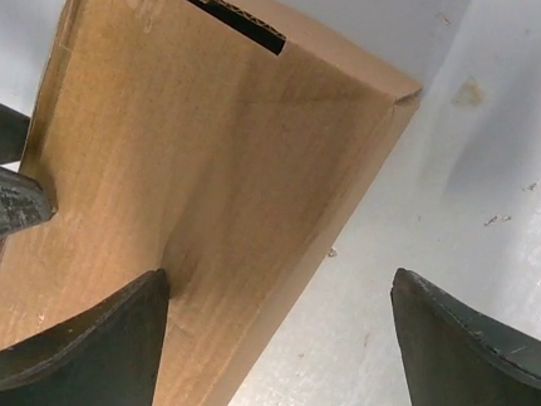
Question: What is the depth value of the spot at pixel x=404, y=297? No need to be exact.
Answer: 136mm.

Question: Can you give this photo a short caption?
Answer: Cardboard box on a pale surface

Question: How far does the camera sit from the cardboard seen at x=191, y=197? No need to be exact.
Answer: Estimated at 148mm.

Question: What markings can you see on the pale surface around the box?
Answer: It has small brownish specks and stains scattered on it.

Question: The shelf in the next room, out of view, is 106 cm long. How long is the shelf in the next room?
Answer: 106 cm

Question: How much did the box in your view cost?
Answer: I can't tell that from the photo.

